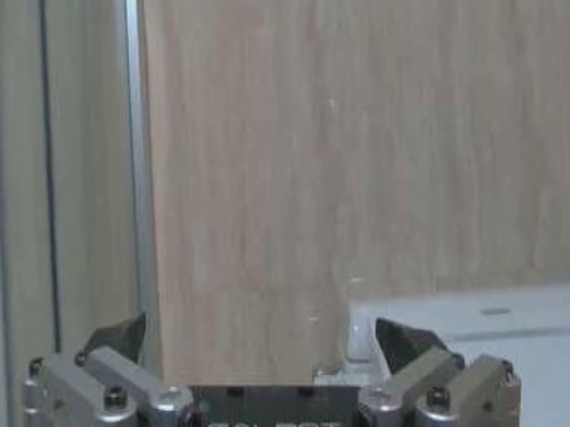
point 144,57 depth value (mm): 933
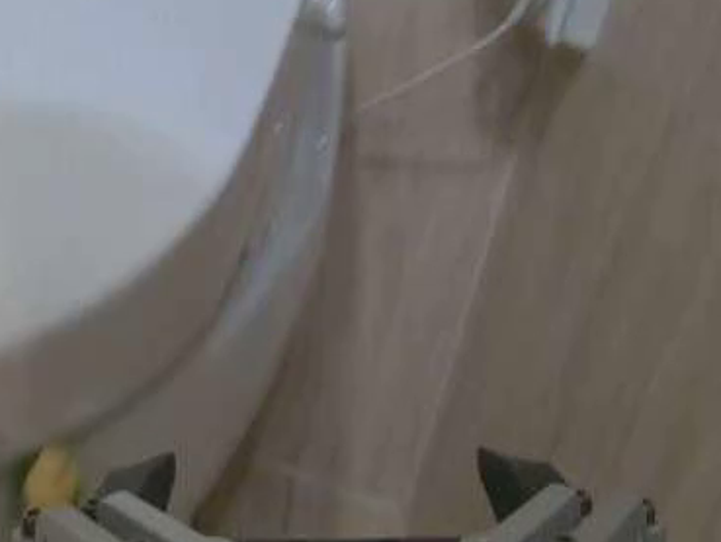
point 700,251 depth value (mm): 425
